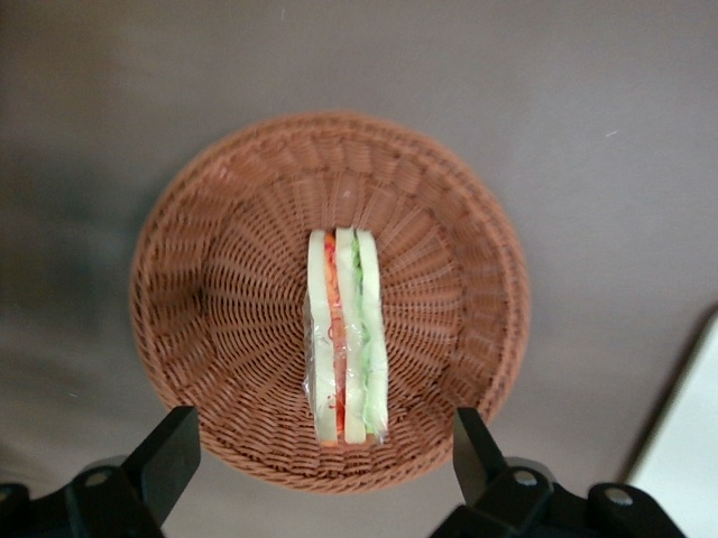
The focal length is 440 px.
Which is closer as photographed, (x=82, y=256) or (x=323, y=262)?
(x=323, y=262)

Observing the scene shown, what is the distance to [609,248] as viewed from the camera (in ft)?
1.161

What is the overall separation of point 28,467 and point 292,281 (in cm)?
32.7

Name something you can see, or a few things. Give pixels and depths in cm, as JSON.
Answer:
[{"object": "basket", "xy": [214, 293], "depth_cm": 36.4}, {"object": "sandwich", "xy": [347, 337], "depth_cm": 28.0}]

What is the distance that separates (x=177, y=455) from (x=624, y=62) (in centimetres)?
38.1

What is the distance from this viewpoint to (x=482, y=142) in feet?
1.109

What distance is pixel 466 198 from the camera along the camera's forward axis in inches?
11.58

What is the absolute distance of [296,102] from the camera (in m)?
0.335

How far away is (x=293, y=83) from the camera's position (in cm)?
33.2

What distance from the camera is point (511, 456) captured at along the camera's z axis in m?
0.400

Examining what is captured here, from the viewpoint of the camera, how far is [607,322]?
0.368m

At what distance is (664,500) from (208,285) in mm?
457

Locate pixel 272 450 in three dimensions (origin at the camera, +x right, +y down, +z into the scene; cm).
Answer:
(-7.5, 14.5, 35.9)

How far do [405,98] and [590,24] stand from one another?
0.471 feet

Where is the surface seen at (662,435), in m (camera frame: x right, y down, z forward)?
(0.269, 0.144, 0.387)

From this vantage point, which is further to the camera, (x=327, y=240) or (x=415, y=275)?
(x=415, y=275)

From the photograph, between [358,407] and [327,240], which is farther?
[327,240]

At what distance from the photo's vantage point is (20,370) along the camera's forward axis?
0.396 metres
